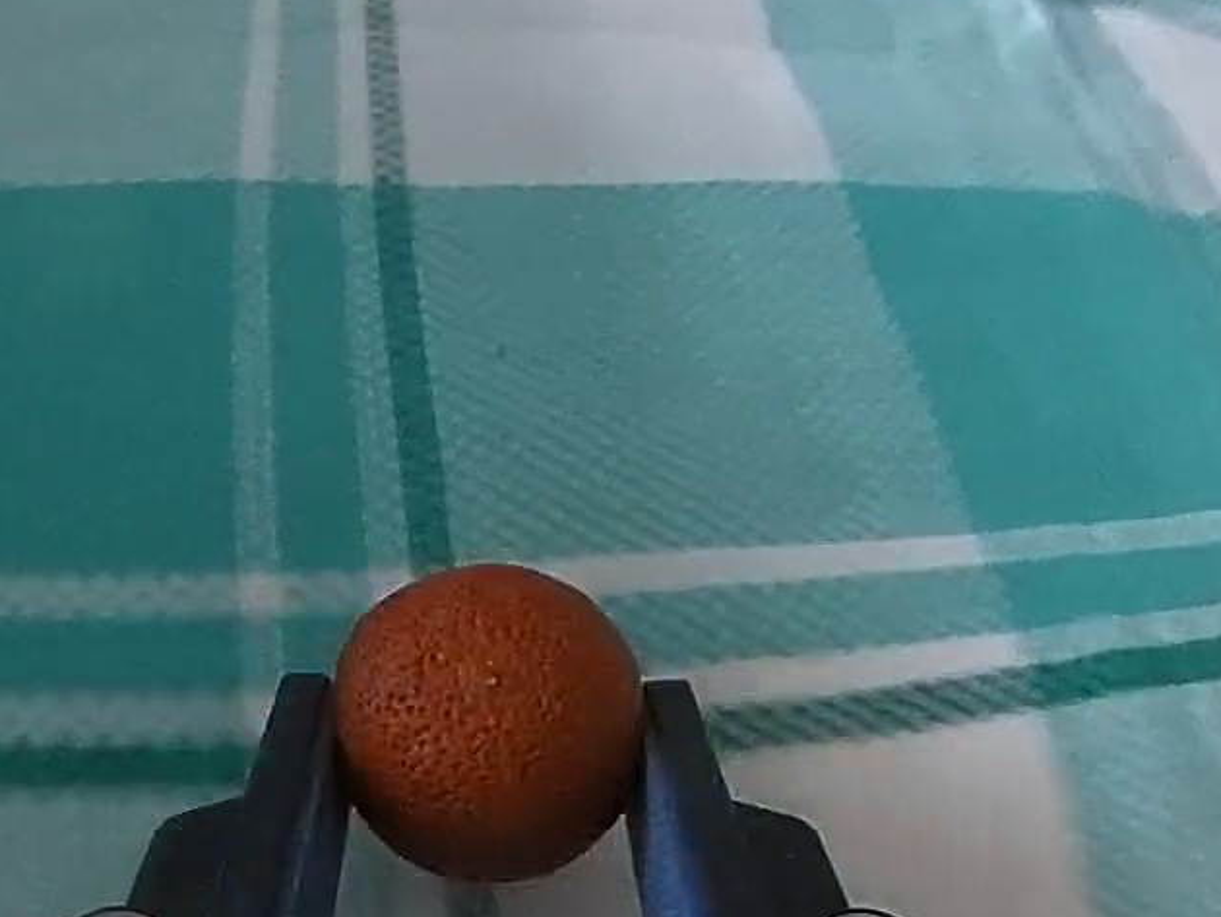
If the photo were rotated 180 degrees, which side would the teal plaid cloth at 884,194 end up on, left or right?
left

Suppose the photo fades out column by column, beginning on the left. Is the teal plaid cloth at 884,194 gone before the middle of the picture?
no

